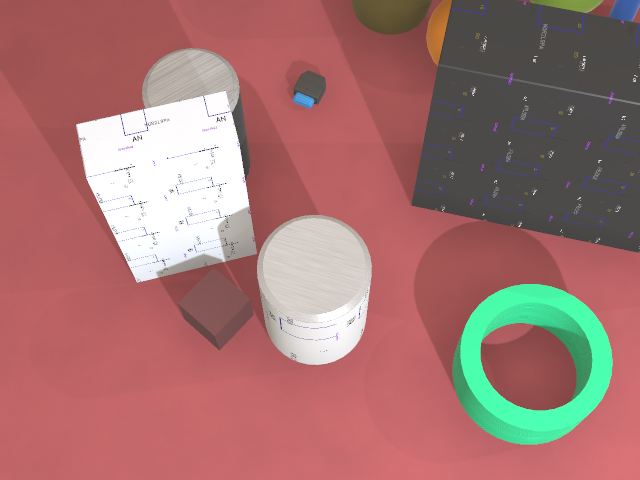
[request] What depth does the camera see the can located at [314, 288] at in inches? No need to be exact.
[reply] 26 inches
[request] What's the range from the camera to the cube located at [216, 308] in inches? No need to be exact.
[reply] 29 inches
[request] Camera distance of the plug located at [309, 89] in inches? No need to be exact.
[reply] 33 inches
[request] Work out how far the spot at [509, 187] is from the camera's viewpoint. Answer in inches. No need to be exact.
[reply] 29 inches
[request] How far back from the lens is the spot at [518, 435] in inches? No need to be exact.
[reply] 28 inches
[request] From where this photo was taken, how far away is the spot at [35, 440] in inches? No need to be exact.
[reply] 29 inches
